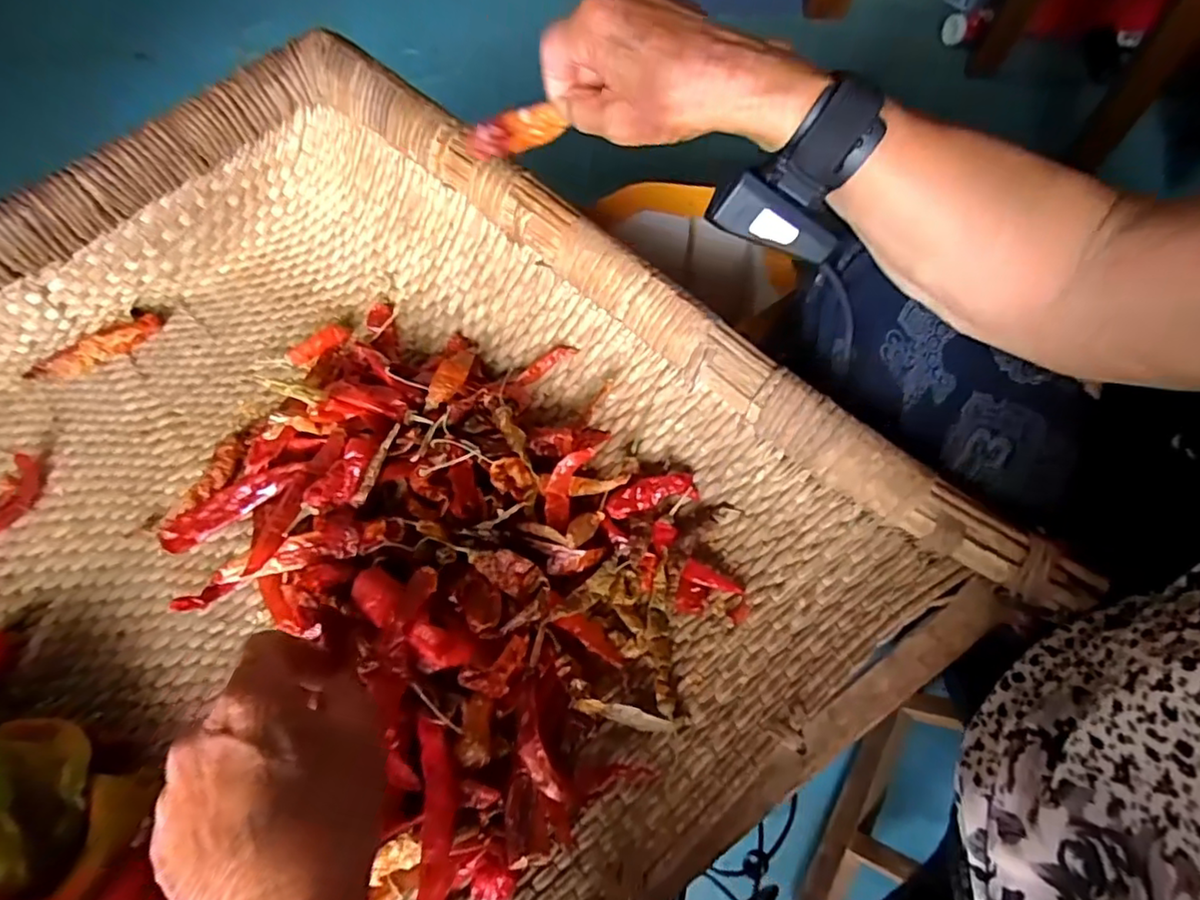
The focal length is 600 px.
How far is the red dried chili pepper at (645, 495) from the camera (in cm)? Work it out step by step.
Edge pixels: (603, 508), (694, 483)
Actual size ~ 5.9 cm
Size in the image = sqrt((694 - 603)**2 + (508 - 483)**2) = 94 px
Depth = focal length * actual size / size in the image = 600 * 5.9 / 94 = 37.7 cm
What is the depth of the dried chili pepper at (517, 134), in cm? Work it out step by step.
Edge pixels: (466, 149), (564, 117)
Actual size ~ 6.6 cm
Size in the image = sqrt((564 - 466)**2 + (149 - 117)**2) = 103 px
Depth = focal length * actual size / size in the image = 600 * 6.6 / 103 = 38.4 cm
